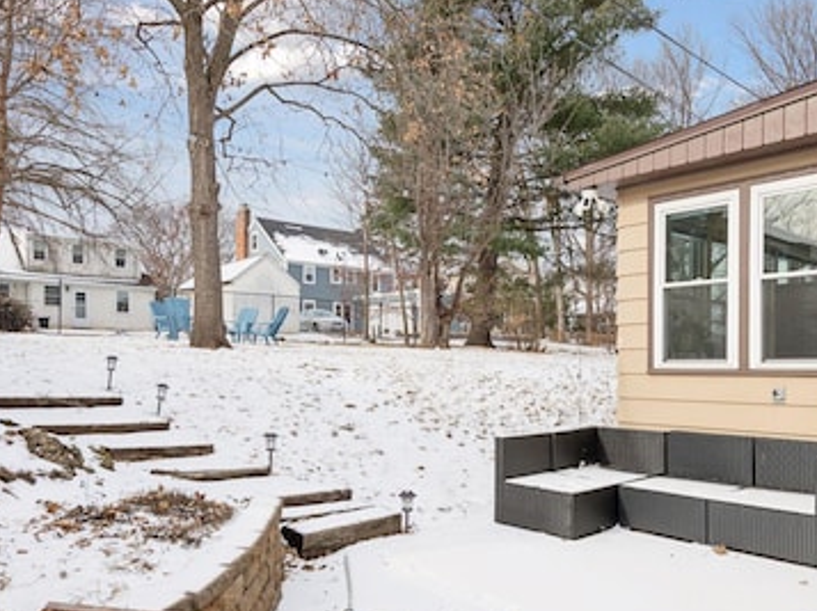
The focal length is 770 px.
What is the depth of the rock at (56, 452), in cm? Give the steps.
Opposite edges: (19, 434), (84, 464)
Physical size ≈ 40.5 cm
Size in the image = sqrt((84 - 19)^2 + (464 - 434)^2) = 72 px
Depth = focal length * physical size / size in the image = 770 * 40.5 / 72 = 433.1 cm
